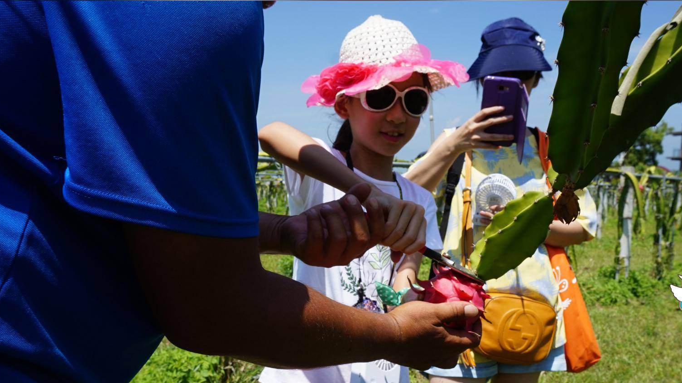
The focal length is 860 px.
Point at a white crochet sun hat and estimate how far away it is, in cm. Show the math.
Pixel: (379, 63)
Endpoints: (302, 84), (460, 64)
Size in pixels = √((460 − 302)² + (84 − 64)²) = 159 px
True size ≈ 31.0 cm
Depth = focal length × true size / size in pixels = 860 × 31.0 / 159 = 167.7 cm
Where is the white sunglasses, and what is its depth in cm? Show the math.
Pixel: (391, 96)
Endpoints: (359, 98), (429, 101)
Size in pixels = √((429 − 359)² + (101 − 98)²) = 70 px
True size ≈ 13.2 cm
Depth = focal length × true size / size in pixels = 860 × 13.2 / 70 = 162.2 cm
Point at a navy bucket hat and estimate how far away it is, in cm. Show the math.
Pixel: (509, 49)
Endpoints: (467, 70), (545, 41)
Size in pixels = √((545 − 467)² + (70 − 41)²) = 83 px
True size ≈ 18.1 cm
Depth = focal length × true size / size in pixels = 860 × 18.1 / 83 = 187.5 cm
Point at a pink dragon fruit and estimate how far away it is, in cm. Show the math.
Pixel: (454, 290)
Endpoints: (420, 281), (483, 303)
Size in pixels = √((483 − 420)² + (303 − 281)²) = 67 px
True size ≈ 10.2 cm
Depth = focal length × true size / size in pixels = 860 × 10.2 / 67 = 130.9 cm
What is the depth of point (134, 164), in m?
0.92
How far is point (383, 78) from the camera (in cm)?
160.5
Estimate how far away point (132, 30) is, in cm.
90.2
